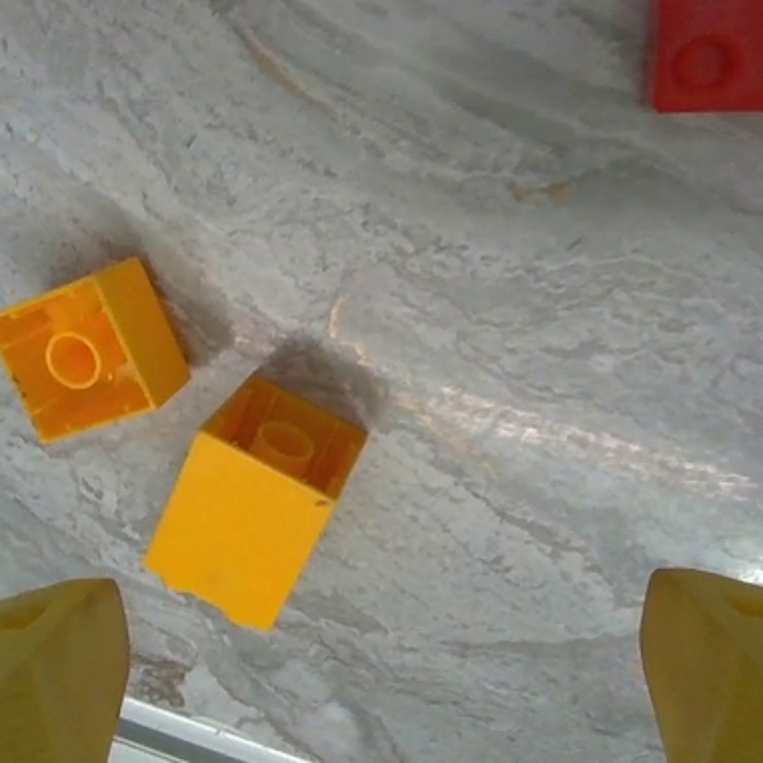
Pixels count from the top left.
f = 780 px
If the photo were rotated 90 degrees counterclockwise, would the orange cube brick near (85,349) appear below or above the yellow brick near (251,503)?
below
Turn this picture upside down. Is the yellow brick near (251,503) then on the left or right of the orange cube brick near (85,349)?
left
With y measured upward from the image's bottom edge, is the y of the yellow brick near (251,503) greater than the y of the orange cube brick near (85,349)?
no
